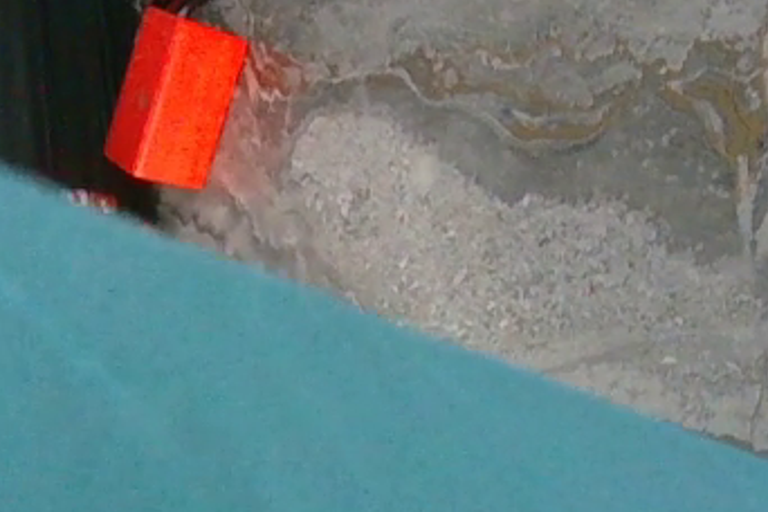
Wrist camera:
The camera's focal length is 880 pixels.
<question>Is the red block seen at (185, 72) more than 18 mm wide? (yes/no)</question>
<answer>Yes.</answer>
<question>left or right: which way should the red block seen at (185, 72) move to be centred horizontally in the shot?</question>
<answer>right</answer>
